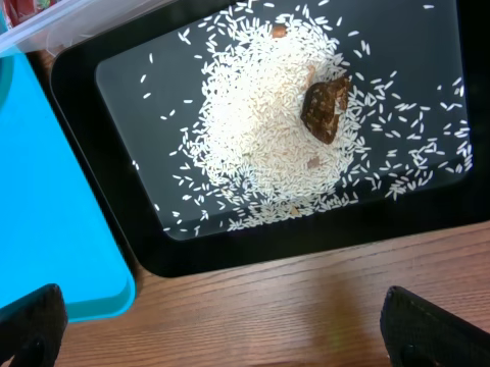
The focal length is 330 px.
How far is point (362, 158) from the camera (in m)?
0.244
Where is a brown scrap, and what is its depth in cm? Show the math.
Location: (328, 95)
Edges: (312, 134), (334, 81)
Size in pixels = √((334 − 312)² + (134 − 81)²) = 57 px
Actual size ≈ 3.6 cm
Depth = focal length × actual size / size in pixels = 330 × 3.6 / 57 = 20.8 cm
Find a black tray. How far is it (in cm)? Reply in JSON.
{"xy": [461, 203], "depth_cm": 23.3}
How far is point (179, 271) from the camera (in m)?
0.285
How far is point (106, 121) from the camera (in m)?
0.265
